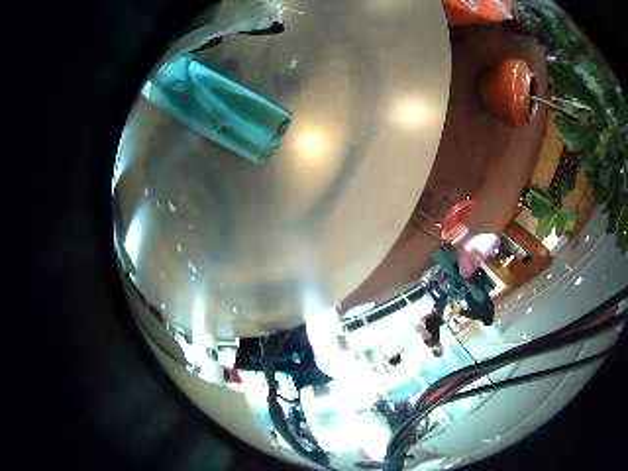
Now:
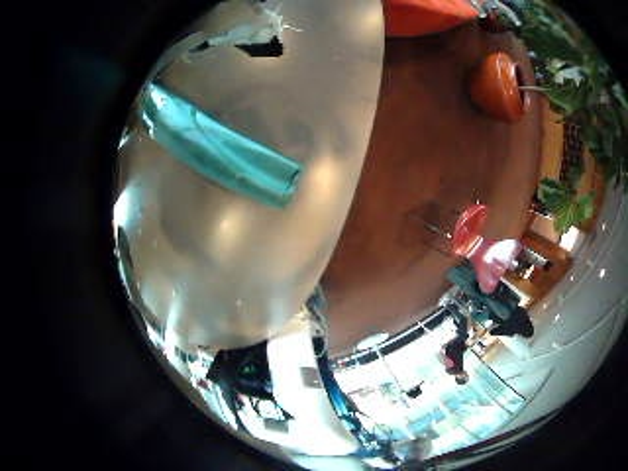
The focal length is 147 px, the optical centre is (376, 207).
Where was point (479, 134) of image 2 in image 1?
[482, 130]
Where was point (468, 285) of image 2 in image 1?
[449, 266]
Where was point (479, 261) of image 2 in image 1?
[461, 249]
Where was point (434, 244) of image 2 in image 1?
[423, 227]
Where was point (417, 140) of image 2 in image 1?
hidden
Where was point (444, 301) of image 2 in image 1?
[426, 277]
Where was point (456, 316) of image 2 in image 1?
[436, 292]
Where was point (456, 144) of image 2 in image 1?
[458, 137]
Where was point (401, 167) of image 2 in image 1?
hidden
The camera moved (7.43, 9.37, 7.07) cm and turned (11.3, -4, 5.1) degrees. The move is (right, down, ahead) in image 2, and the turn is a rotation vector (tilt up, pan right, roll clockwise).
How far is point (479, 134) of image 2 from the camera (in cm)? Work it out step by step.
In image 1: (482, 130)
Lens distortion: too large to triangulate
Depth ≈ 126.7 cm
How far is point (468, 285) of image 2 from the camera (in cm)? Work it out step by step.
In image 1: (449, 266)
Lens distortion: too large to triangulate
Depth ≈ 171.2 cm
